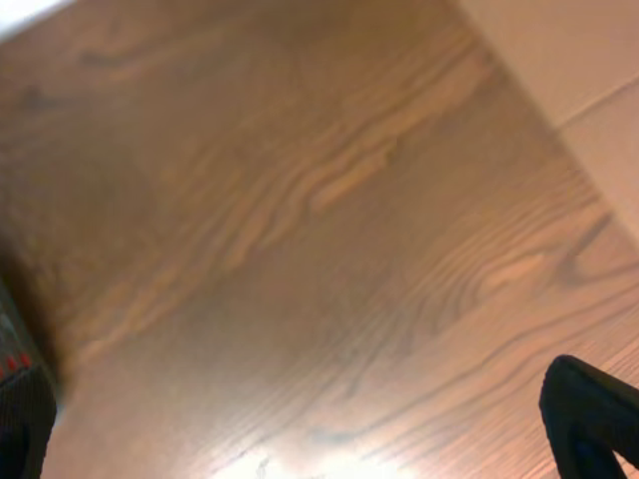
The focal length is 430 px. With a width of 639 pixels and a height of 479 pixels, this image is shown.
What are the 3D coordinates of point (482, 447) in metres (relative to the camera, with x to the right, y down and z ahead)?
(0.167, 0.213, 0.445)

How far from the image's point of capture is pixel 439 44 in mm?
481

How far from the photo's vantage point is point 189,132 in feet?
1.498

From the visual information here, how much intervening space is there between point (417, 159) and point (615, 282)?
0.823ft

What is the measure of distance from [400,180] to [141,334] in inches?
12.35

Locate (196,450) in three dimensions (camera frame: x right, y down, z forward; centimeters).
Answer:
(-12.4, 21.2, 43.0)

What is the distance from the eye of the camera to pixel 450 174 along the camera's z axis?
469 mm

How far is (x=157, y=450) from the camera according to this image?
427 mm

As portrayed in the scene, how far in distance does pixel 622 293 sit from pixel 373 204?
28.4cm

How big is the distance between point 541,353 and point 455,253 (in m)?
0.137

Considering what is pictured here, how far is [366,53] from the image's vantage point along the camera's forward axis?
47.5 cm

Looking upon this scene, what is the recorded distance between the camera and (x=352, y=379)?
17.49 inches

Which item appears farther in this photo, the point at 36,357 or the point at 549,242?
the point at 549,242

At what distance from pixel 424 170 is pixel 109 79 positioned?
0.353 m

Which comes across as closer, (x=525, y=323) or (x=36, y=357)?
(x=36, y=357)

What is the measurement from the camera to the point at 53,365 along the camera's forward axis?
16.88 inches

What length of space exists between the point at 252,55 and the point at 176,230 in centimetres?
20.8

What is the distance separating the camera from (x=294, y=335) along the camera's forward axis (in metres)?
0.445

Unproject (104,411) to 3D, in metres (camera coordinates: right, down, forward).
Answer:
(-0.217, 0.174, 0.427)

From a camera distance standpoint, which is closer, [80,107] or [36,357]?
[36,357]

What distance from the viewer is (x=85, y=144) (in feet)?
1.475
